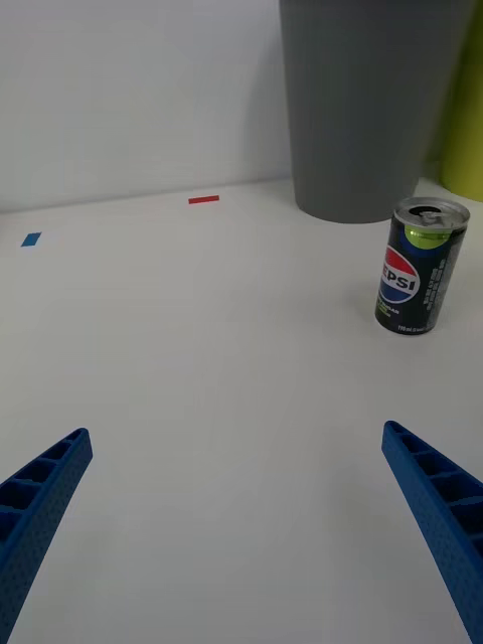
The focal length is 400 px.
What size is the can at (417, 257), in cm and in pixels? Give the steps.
Real size ≈ 11.1 cm
Opposite edges: (394, 331), (437, 198)
Apparent size = √((437 - 394)² + (331 - 198)²) = 140 px
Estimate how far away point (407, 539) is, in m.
0.207
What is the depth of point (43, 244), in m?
0.524
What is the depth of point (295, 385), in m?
0.302
